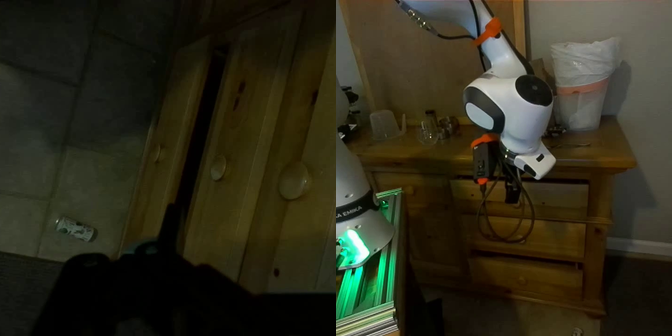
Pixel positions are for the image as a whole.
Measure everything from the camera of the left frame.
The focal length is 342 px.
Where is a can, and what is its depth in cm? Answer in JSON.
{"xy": [76, 228], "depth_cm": 94.3}
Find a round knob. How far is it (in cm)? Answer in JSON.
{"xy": [294, 181], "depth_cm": 42.2}
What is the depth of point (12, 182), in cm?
88.4
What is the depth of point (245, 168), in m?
0.543
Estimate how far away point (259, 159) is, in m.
0.513
